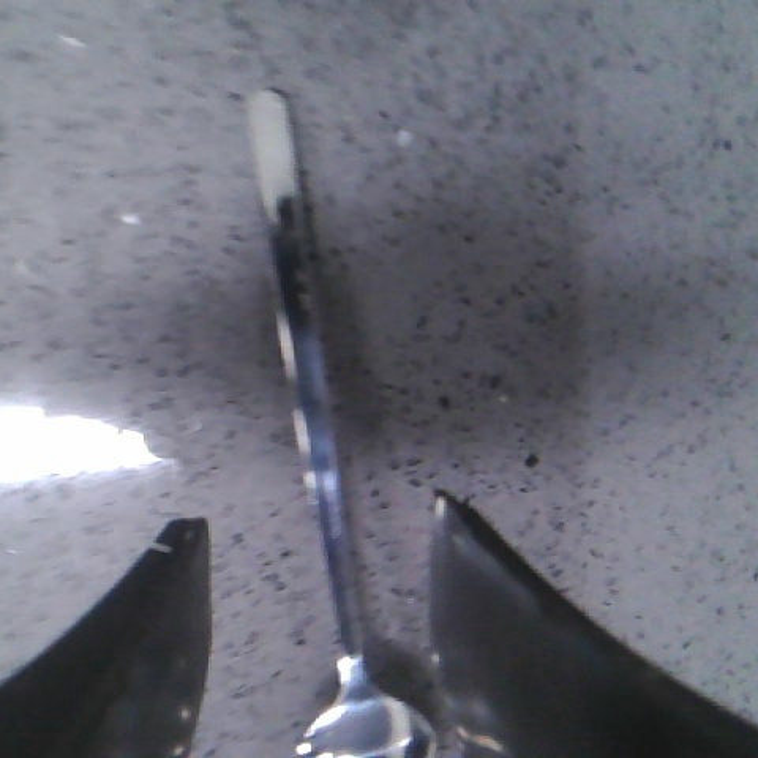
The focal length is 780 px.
- lens-to-shiny silver utensil near (x=367, y=725) distance: 0.20 metres.
- the shiny silver utensil near (x=367, y=725) left/right of gripper: Right.
